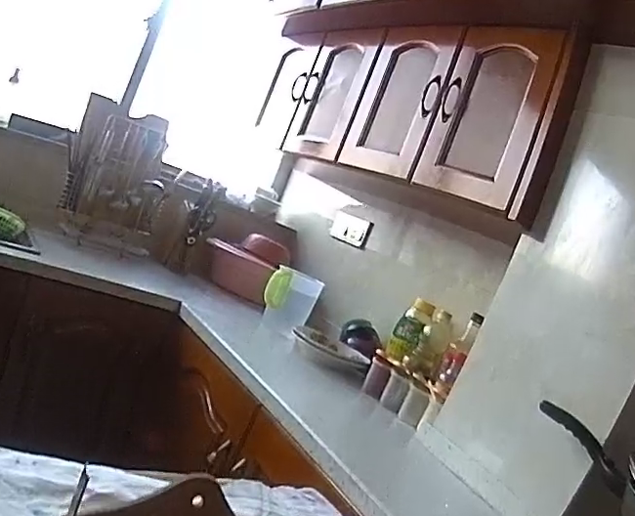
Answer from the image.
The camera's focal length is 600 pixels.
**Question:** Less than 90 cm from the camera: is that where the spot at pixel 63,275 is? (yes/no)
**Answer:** no

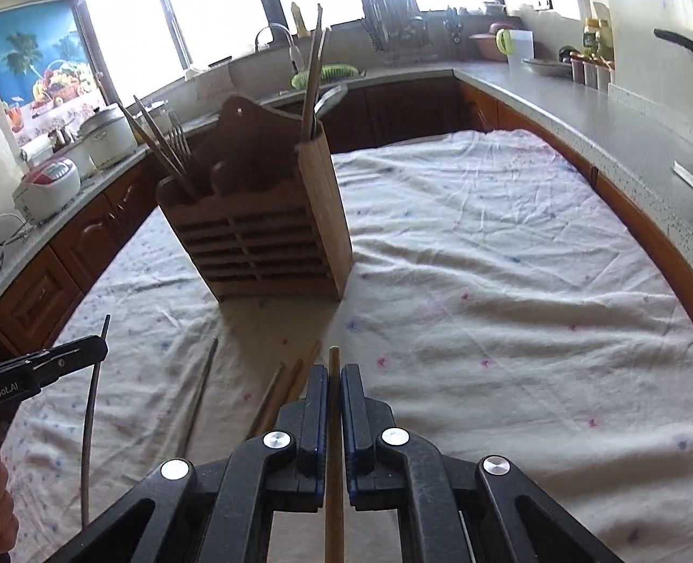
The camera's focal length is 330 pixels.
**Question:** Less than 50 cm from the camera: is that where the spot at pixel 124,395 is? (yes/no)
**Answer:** yes

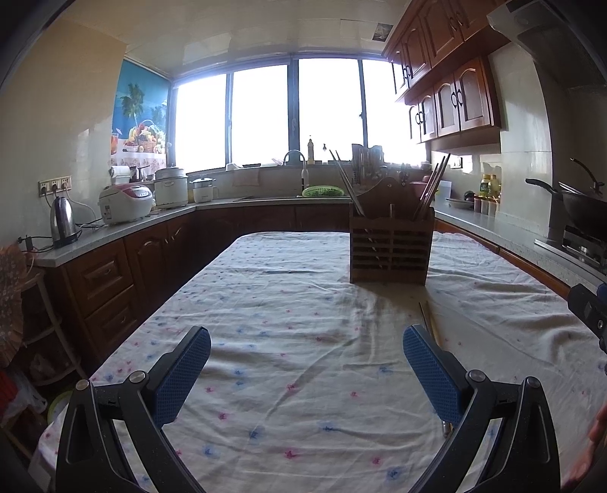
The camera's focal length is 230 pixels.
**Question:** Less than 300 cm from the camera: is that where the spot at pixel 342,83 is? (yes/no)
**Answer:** yes

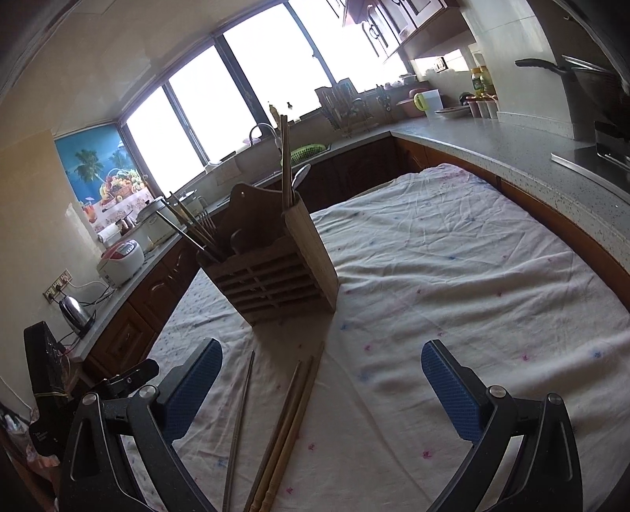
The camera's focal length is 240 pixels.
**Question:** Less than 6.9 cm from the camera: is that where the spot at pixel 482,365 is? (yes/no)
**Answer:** no

